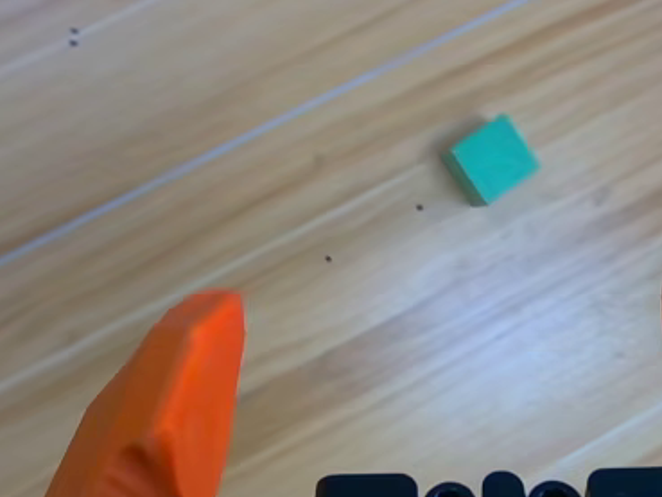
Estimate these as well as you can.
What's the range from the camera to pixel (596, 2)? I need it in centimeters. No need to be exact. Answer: 45cm
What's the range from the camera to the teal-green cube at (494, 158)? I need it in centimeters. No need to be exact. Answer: 41cm
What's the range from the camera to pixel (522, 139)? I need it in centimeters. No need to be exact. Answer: 41cm
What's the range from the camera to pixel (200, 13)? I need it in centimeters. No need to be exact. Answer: 45cm
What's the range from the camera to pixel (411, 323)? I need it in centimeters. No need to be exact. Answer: 46cm
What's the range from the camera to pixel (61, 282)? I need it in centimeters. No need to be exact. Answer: 45cm
